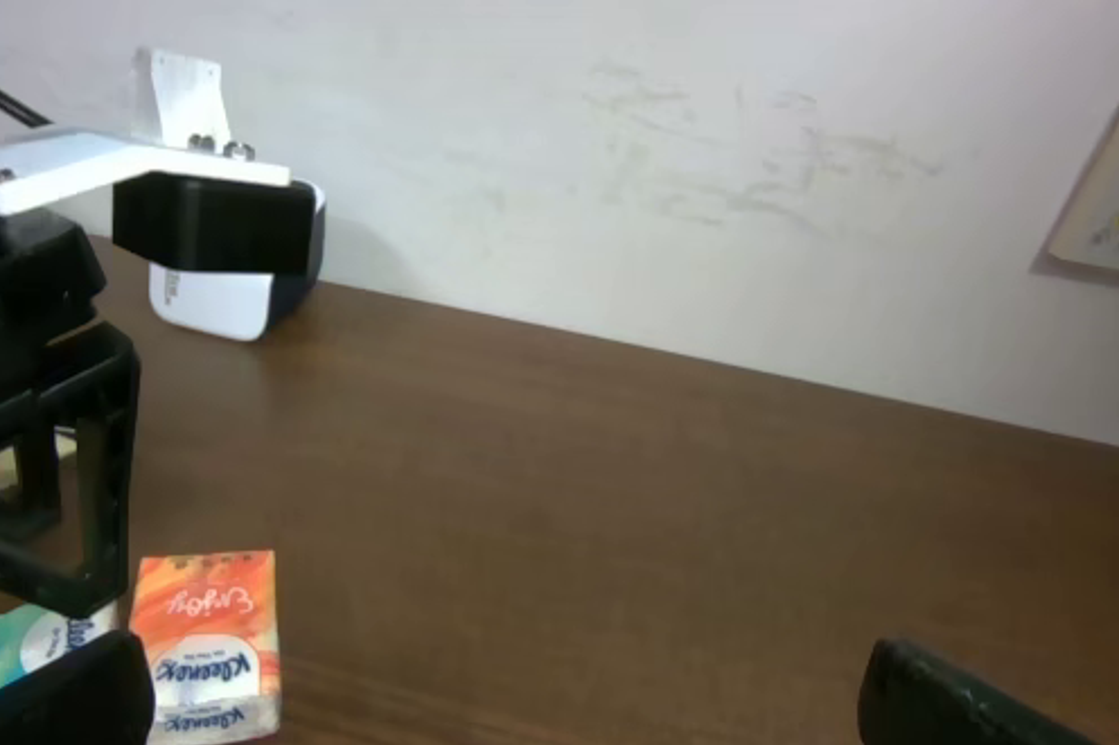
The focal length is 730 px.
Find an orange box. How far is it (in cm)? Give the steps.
Position in the image: (201, 619)
Edge pixels: (201, 557), (210, 744)
Span in pixels = sqrt((210 - 201)**2 + (744 - 557)**2) = 187 px
True span ~ 7.1 cm
Depth = focal length * true span / span in pixels = 730 * 7.1 / 187 = 27.7 cm
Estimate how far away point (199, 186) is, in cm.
18.6
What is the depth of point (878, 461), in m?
0.51
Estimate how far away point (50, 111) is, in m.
0.60
